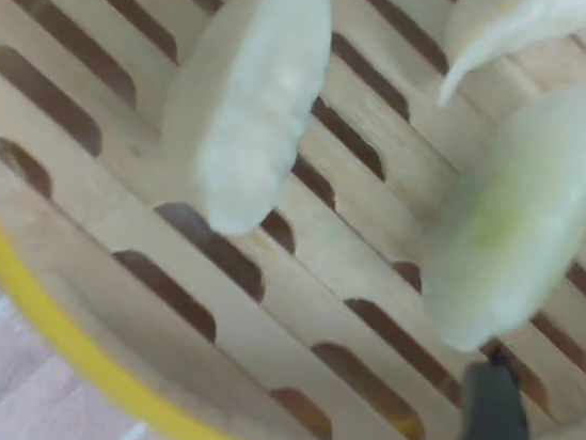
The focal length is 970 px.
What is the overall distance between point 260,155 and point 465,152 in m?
0.050

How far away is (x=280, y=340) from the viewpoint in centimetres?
23.5

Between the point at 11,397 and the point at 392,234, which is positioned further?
the point at 11,397

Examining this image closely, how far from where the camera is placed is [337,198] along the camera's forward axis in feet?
0.769

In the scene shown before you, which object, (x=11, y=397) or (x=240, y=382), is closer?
(x=240, y=382)

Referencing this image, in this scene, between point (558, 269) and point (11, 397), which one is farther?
point (11, 397)

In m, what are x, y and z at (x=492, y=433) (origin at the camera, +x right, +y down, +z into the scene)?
(0.020, 0.021, 0.096)

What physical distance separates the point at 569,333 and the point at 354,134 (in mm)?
73

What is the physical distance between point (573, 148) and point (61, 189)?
0.391ft

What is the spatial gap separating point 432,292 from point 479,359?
0.076 feet

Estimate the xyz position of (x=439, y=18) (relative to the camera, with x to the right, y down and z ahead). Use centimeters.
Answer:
(3.5, -4.8, 23.0)

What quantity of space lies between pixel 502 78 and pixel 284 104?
0.052 m

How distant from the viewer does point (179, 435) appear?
19.9cm

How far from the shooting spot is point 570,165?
8.55 inches

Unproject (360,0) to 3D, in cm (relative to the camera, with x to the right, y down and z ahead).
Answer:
(1.6, -5.2, 23.0)

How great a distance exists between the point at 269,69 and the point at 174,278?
0.055m

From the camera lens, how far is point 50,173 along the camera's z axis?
0.230 metres

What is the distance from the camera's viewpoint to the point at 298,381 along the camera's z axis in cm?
23.5

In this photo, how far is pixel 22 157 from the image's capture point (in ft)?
0.763

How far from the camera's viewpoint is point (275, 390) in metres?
0.234

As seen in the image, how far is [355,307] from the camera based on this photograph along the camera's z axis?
0.774 feet
